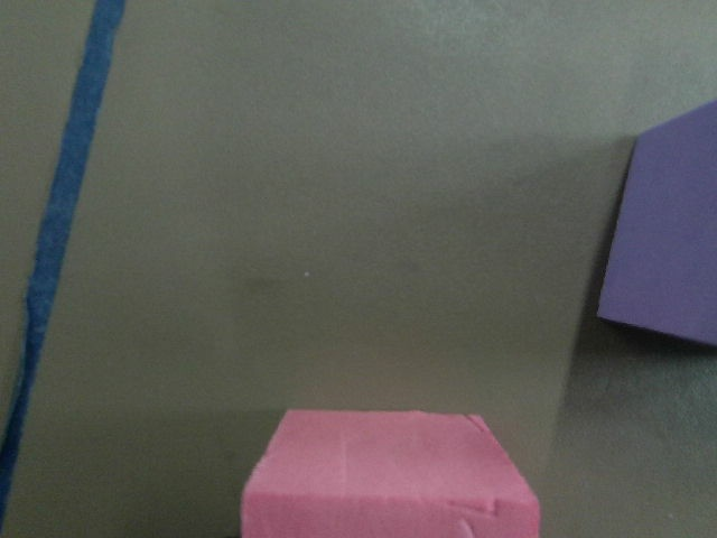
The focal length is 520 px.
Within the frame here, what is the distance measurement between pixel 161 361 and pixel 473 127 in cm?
12.6

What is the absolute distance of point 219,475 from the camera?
0.553 feet

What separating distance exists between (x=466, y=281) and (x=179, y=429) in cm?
10.5

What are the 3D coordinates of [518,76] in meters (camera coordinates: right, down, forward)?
(0.051, -0.061, 0.167)

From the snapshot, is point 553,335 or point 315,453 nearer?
point 315,453

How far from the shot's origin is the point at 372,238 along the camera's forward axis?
168 millimetres

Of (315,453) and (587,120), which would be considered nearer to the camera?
(315,453)

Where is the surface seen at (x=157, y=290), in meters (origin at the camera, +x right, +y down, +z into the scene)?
(-0.066, 0.008, 0.168)

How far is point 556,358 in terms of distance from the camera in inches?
6.59

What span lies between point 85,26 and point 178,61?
0.033m

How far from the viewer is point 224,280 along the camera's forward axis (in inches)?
6.62

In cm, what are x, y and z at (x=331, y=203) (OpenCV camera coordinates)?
(-0.9, -2.1, 16.8)

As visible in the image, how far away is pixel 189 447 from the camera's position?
0.553 feet

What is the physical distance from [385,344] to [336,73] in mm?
89

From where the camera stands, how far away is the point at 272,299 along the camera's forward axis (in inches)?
6.61

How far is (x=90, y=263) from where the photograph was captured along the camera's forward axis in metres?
0.169

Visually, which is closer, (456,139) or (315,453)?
(315,453)

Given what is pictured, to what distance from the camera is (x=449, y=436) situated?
0.146m

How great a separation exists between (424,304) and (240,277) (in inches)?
2.37

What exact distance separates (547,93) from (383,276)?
0.079 meters

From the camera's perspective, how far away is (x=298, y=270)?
16.8cm
